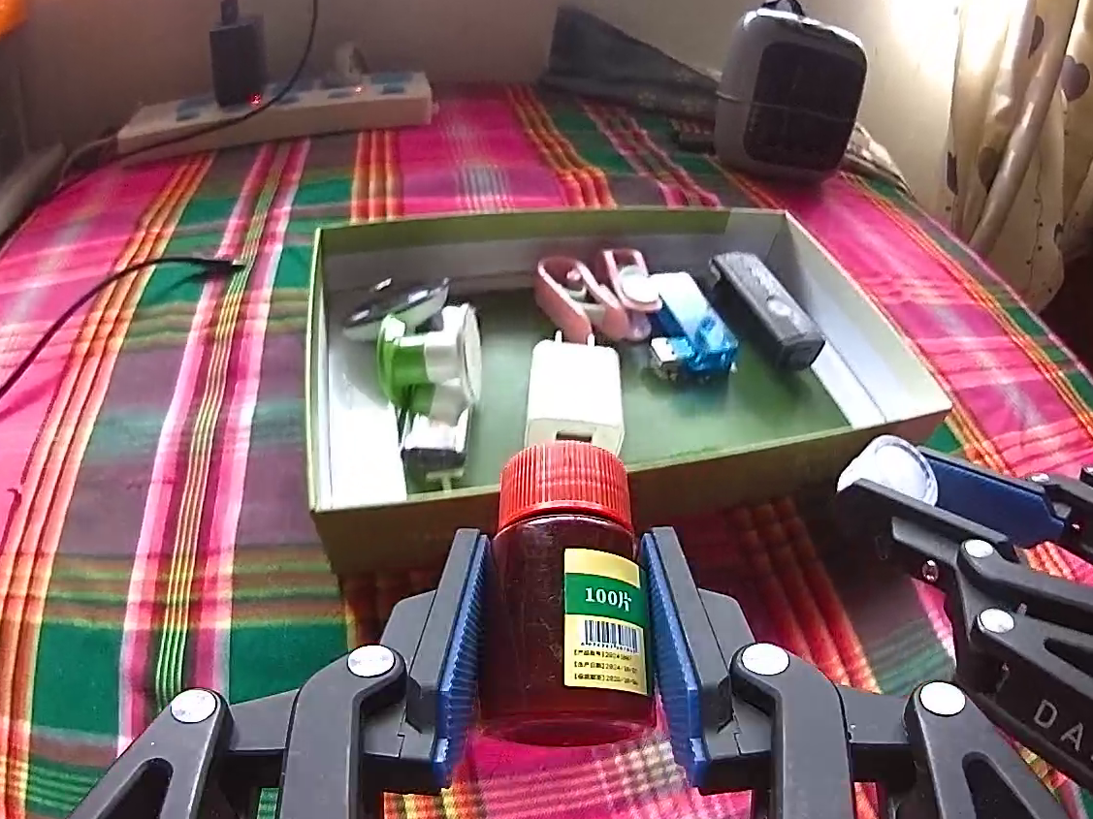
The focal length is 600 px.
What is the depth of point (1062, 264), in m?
0.527
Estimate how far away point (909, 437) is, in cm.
21.5
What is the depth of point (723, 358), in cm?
24.8
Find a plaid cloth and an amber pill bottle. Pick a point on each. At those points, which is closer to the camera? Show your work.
Plaid cloth: pixel (116, 545), depth ≈ 15.9 cm
Amber pill bottle: pixel (563, 628), depth ≈ 9.2 cm
Comparison: 9.2 < 15.9
Closer to the camera: amber pill bottle
